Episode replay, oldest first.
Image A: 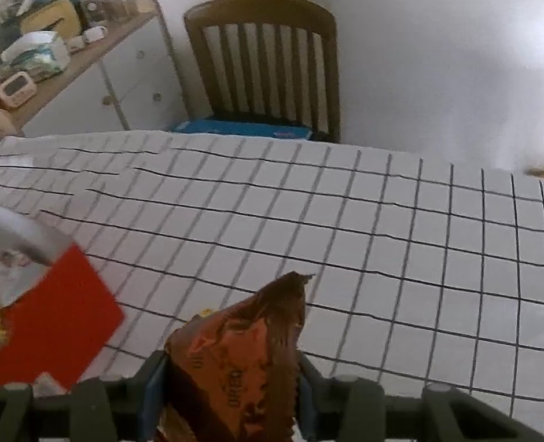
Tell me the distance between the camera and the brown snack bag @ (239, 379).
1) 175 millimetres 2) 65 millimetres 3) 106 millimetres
3
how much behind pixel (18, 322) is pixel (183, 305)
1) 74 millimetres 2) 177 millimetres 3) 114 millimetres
3
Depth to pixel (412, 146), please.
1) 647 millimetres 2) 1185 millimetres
2
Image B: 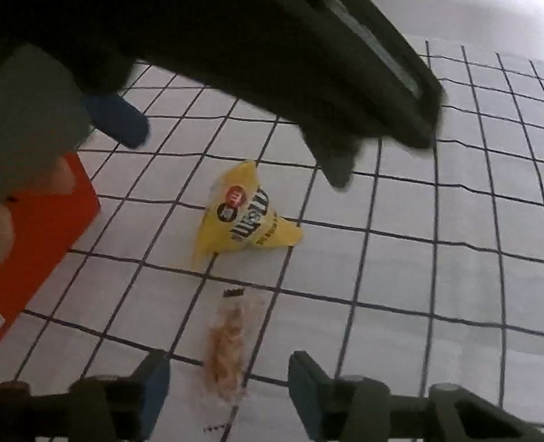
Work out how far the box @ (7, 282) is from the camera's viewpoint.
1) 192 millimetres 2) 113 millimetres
1
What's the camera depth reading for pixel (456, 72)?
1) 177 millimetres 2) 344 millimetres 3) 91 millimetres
2
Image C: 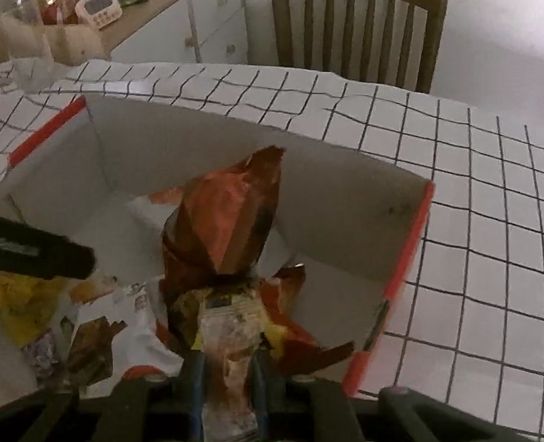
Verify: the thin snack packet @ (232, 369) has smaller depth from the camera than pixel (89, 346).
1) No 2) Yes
2
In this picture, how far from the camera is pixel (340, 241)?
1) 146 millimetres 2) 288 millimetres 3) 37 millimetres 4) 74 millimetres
2
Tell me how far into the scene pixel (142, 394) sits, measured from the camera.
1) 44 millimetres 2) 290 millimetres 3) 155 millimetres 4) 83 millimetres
4
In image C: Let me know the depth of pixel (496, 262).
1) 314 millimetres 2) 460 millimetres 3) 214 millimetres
1
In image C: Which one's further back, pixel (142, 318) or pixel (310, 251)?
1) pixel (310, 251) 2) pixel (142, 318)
1
